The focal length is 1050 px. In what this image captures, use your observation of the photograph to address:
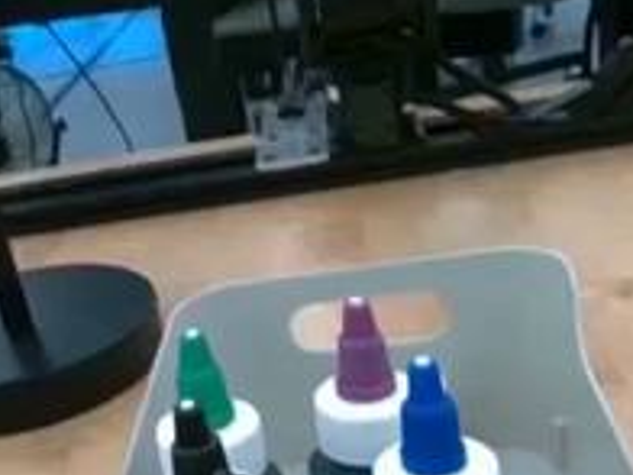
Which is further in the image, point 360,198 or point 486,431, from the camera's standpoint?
point 360,198

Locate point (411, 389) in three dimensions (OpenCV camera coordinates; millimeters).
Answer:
(20, 34, 236)

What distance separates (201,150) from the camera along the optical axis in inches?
34.44

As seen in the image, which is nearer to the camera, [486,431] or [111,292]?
[486,431]

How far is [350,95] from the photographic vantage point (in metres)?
0.743

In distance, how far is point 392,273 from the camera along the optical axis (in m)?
0.398

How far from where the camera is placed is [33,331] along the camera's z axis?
1.720 feet

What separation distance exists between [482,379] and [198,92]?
80.7 cm

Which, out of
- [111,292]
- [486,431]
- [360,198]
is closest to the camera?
[486,431]

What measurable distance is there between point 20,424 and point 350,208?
0.301m

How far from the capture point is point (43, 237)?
750 millimetres

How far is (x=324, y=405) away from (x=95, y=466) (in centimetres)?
20.5

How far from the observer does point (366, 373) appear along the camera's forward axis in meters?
0.268

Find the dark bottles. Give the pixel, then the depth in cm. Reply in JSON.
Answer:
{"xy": [405, 457], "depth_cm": 23.8}

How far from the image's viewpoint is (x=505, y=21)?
3.320 ft

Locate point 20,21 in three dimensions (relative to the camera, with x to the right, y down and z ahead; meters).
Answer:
(-0.361, -0.266, 1.259)

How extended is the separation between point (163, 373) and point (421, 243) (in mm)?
296

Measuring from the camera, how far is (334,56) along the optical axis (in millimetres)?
736
